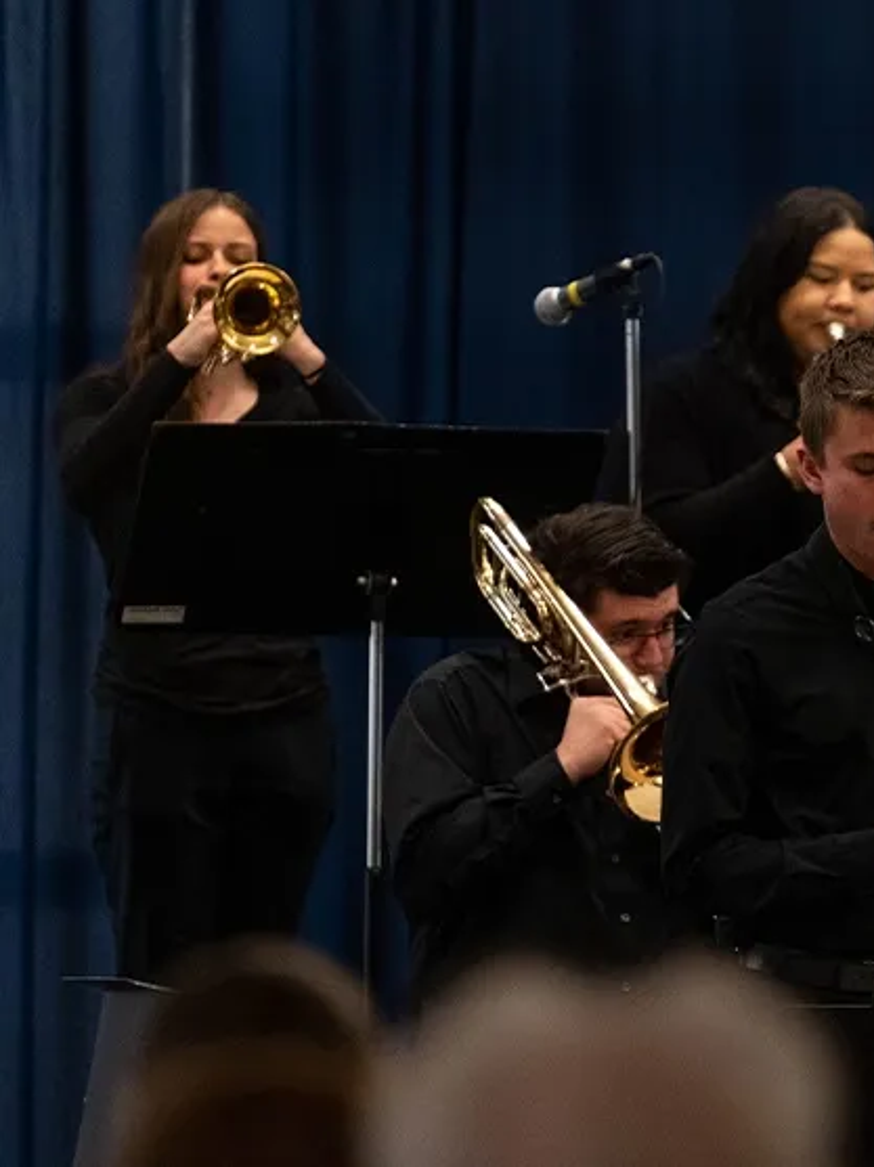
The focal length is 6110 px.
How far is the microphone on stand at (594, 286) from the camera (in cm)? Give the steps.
Endpoints: (535, 315), (656, 255)
Physical size: about 29.6 cm
Size in the image = sqrt((656 - 535)^2 + (315 - 255)^2) = 135 px
Distance = focal length * physical size / size in the image = 6110 * 29.6 / 135 = 1339.7 cm
